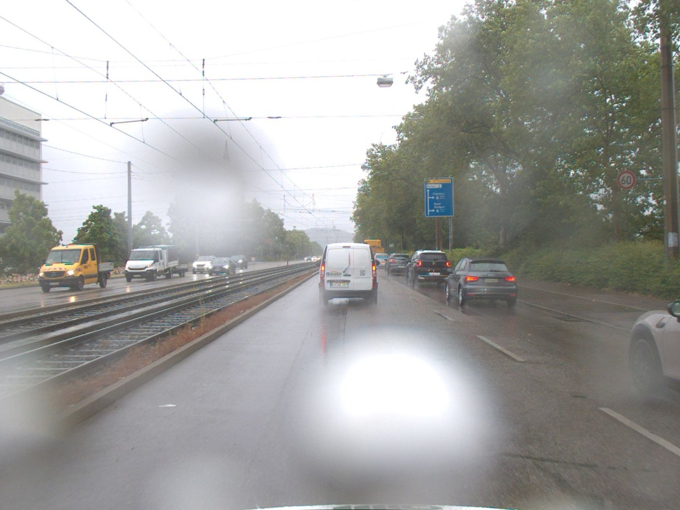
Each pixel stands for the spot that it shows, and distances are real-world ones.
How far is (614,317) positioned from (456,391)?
9786mm

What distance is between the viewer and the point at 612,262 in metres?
25.4

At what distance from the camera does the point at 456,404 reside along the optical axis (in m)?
7.27

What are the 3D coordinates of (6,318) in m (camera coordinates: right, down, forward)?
(-9.30, 1.68, 19.34)

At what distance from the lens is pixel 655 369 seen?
24.2 ft

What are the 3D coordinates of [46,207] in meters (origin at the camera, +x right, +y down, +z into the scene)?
(-24.67, -3.80, 58.06)

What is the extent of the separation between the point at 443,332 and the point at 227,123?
11281 millimetres

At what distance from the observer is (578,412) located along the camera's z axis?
6.82m

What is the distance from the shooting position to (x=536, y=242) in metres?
37.3

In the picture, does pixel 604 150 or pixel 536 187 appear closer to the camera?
pixel 604 150

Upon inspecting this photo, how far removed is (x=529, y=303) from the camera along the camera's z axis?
19.7 m

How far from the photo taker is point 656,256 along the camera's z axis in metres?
22.7

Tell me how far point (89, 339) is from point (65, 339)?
671 mm

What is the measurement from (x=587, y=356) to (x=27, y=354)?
31.8 ft

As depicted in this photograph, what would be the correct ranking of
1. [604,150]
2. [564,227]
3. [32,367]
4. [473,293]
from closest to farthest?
[32,367]
[473,293]
[604,150]
[564,227]

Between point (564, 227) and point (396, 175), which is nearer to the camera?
point (564, 227)

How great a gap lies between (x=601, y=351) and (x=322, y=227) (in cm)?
993

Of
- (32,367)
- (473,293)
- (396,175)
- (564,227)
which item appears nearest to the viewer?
(32,367)

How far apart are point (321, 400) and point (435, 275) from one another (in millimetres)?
23216

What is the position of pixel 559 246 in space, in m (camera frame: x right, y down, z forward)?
(11.29, -0.42, 35.11)

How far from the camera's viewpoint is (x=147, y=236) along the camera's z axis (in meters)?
80.2

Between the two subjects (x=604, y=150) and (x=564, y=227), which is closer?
(x=604, y=150)

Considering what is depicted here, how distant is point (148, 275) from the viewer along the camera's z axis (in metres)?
47.4
